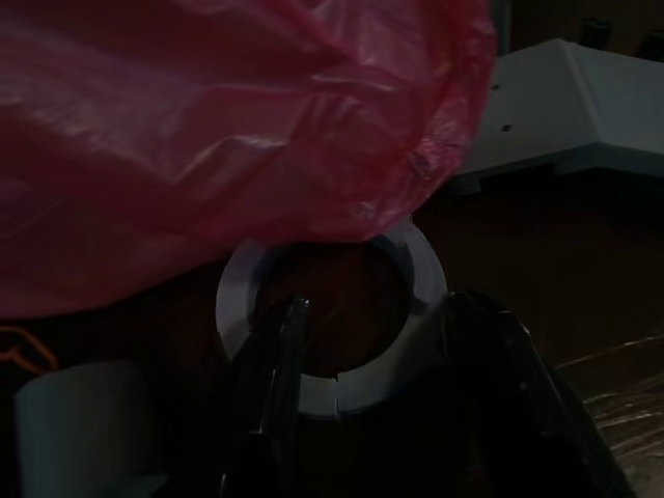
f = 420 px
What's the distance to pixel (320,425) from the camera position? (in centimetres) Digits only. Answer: 10.2
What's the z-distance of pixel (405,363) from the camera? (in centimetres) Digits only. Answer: 10.0
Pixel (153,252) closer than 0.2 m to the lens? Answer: Yep
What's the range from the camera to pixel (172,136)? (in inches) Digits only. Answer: 3.2
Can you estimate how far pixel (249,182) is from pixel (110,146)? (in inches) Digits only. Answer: 1.0
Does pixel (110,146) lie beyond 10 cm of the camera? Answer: Nope
